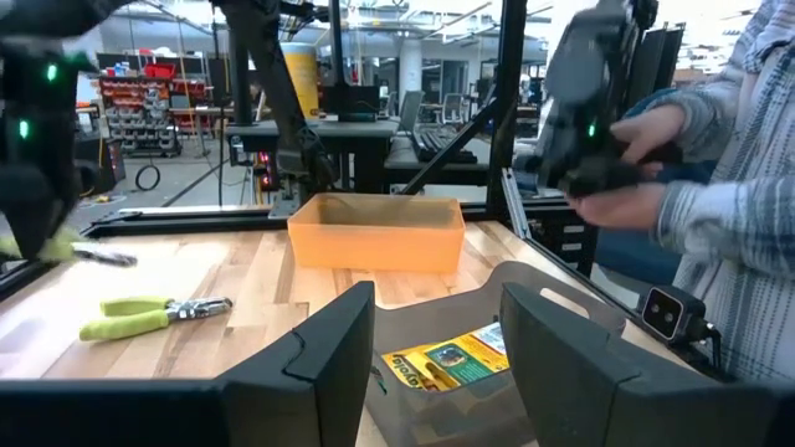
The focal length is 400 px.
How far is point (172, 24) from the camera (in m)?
3.89
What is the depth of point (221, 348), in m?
0.40
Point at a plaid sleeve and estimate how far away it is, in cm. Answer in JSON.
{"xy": [727, 221], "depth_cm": 30.7}
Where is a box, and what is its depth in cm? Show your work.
Location: (363, 231)
Opposite edges: (288, 227), (463, 236)
Size in the image = √((463 − 288)² + (236 − 227)²) = 175 px
Actual size ≈ 24.4 cm
Depth = focal length × actual size / size in the image = 400 × 24.4 / 175 = 55.8 cm
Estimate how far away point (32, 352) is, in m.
0.39
